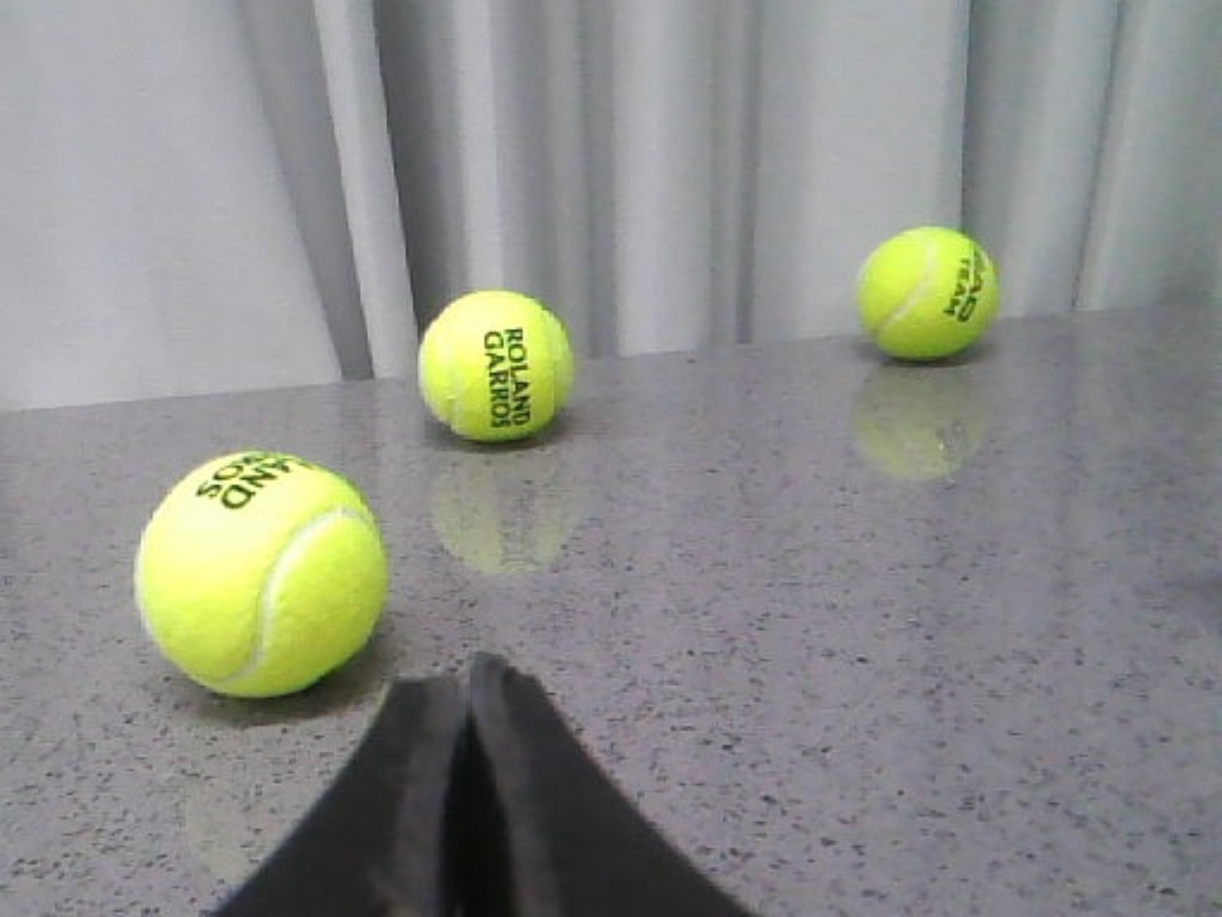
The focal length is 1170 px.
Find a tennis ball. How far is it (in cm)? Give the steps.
Position in the image: (258, 559)
Opposite edges: (134, 574), (385, 574)
Apparent size = 385 − 134 = 251 px
Physical size ≈ 6.8 cm
Distance from the camera = focal length × physical size ÷ apparent size = 1170 × 6.8 ÷ 251 = 31.7 cm
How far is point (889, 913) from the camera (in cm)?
23.3
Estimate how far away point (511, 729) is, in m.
0.102
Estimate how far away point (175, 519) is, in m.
0.312
